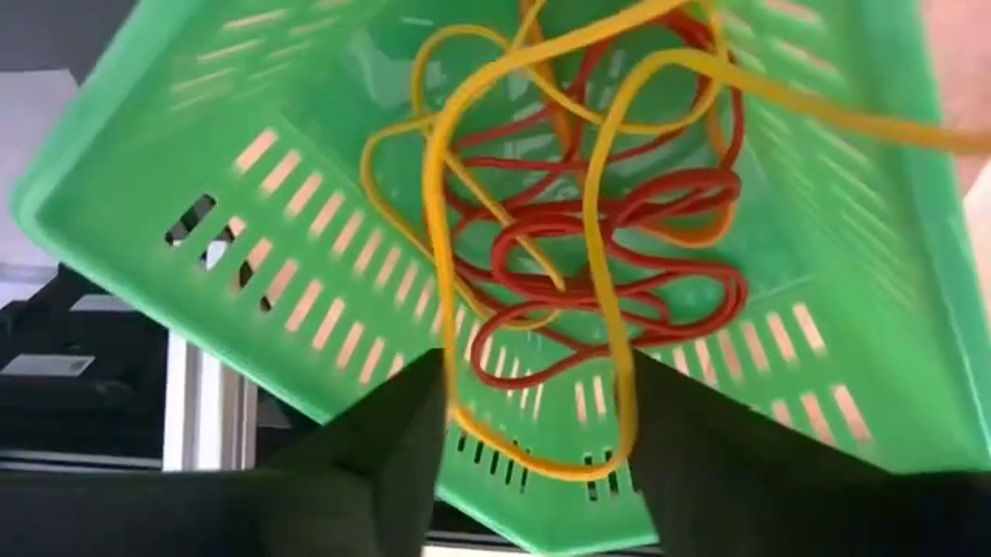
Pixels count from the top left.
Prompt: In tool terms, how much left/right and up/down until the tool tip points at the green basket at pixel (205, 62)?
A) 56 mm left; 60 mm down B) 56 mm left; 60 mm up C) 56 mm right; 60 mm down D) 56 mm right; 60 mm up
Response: B

